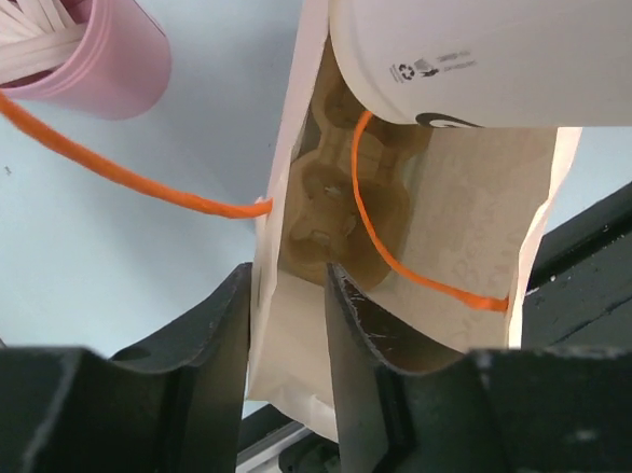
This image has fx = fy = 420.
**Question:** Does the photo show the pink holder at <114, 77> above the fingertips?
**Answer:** yes

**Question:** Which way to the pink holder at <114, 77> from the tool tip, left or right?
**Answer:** left

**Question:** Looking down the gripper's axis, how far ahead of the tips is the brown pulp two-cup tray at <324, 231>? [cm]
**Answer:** 13.8 centimeters

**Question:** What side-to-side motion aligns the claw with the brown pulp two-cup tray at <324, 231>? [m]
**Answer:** right: 0.028 meters

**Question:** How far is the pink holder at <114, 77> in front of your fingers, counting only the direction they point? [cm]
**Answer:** 16.9 centimeters

